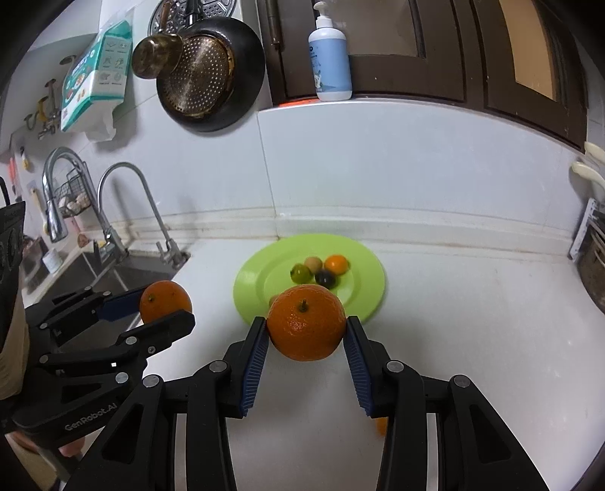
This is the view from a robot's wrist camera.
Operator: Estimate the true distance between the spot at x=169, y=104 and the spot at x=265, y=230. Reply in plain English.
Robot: Going straight from the spot at x=169, y=104 to the spot at x=265, y=230 covers 32.0 cm.
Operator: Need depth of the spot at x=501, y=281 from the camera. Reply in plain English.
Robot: By my estimate, the spot at x=501, y=281 is 28.8 cm from the camera.
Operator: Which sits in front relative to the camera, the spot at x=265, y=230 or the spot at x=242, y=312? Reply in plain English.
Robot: Between the spot at x=265, y=230 and the spot at x=242, y=312, the one closer to the camera is the spot at x=242, y=312.
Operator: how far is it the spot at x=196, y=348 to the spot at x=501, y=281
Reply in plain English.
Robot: The vector from the spot at x=196, y=348 to the spot at x=501, y=281 has a length of 48.3 cm.
